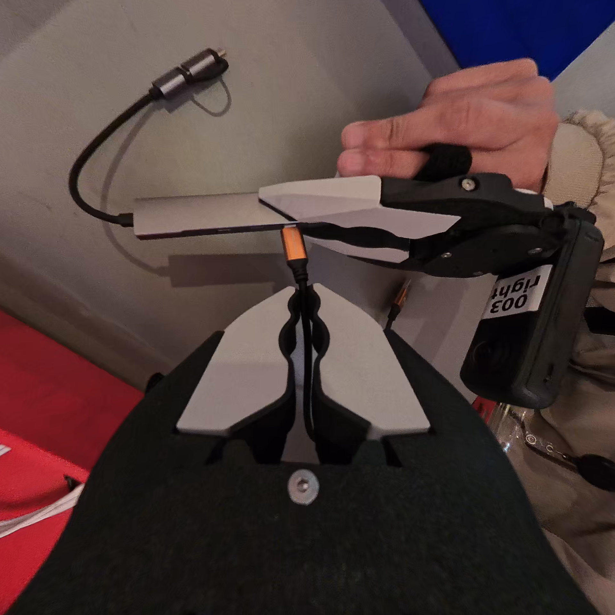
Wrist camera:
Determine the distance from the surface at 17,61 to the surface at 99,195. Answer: Roughly 89 mm
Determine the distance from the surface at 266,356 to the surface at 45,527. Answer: Roughly 245 mm
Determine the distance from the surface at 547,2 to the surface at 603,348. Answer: Roughly 347 mm
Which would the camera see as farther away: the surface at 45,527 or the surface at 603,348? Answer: The surface at 603,348
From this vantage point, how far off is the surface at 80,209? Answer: Roughly 179 mm
